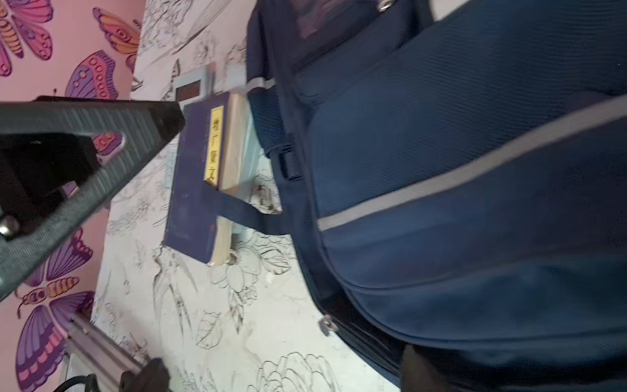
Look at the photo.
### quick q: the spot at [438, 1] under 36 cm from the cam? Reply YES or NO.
YES

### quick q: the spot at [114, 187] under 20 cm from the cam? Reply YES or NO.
YES

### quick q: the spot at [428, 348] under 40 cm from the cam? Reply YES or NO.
YES

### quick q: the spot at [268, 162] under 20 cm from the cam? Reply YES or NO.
NO

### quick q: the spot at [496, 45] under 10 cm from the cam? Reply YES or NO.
NO

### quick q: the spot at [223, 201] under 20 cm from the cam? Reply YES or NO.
NO

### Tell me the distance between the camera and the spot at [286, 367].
35.9 cm

